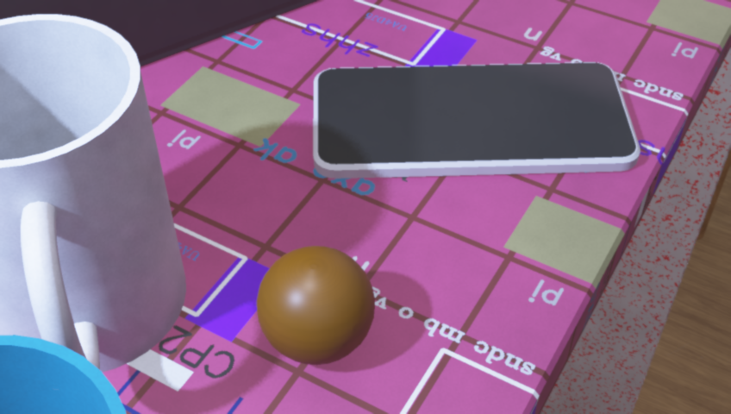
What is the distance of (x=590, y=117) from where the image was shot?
44.1 cm

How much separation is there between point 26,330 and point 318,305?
10.3 cm

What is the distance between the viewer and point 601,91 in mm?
453

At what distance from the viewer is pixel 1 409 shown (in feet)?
0.815

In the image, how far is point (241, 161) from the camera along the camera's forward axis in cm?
43.4

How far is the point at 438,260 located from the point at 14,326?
0.163 m

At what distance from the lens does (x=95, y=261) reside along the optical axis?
31.8 centimetres

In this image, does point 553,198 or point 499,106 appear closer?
point 553,198

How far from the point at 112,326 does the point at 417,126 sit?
16.6 centimetres

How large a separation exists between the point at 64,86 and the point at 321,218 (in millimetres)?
119

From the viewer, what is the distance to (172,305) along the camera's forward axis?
367 millimetres

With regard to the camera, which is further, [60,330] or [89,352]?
[89,352]

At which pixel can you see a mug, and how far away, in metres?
[82,195], 0.297 metres

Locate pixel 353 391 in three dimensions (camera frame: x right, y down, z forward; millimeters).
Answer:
(-4, 67, 352)

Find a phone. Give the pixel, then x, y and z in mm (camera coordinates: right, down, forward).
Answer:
(471, 121), at (48, -39, 439)

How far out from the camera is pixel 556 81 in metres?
0.458

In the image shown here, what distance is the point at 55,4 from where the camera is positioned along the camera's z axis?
0.424 meters

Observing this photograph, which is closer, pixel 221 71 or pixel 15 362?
pixel 15 362

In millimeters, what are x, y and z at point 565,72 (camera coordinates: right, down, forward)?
(95, -64, 463)
